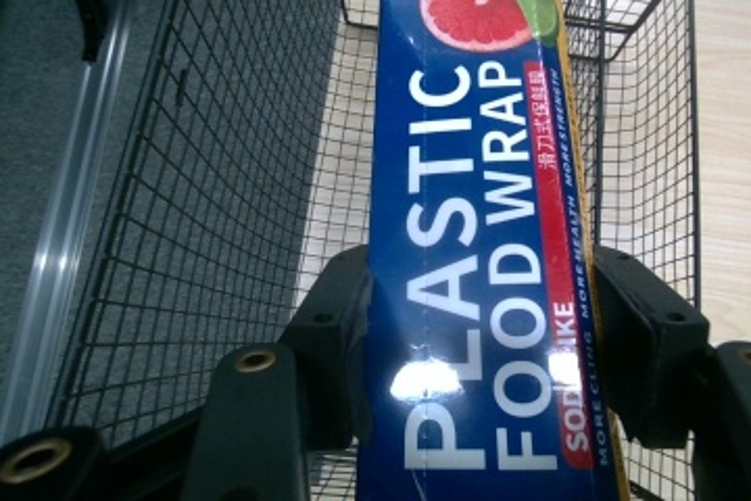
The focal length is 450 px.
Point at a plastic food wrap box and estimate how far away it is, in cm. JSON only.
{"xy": [480, 272], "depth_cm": 8.8}
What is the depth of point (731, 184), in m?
0.399
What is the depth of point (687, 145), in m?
0.401
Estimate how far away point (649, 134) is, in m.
0.401
